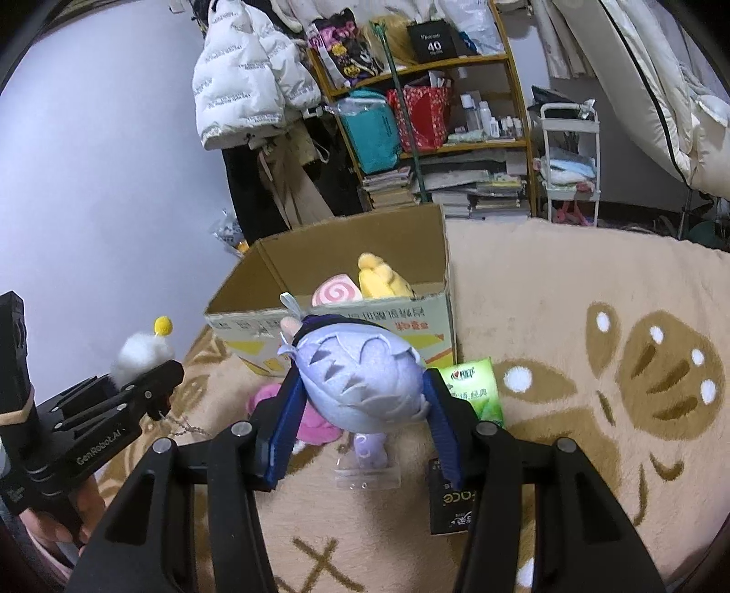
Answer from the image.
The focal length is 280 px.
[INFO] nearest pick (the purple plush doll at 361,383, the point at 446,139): The purple plush doll at 361,383.
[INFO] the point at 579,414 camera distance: 18cm.
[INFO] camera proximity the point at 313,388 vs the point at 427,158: The point at 313,388.
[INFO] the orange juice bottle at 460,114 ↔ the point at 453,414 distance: Not found.
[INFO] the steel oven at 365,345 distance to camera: No steel oven in view.
